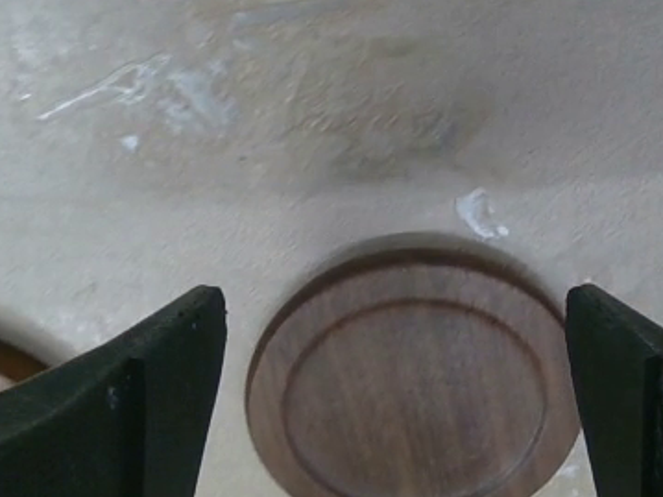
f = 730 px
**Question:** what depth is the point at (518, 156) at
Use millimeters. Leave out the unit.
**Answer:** 167

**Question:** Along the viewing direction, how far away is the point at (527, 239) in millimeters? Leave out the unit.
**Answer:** 176

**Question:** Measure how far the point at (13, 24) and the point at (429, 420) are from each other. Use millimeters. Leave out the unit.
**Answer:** 139

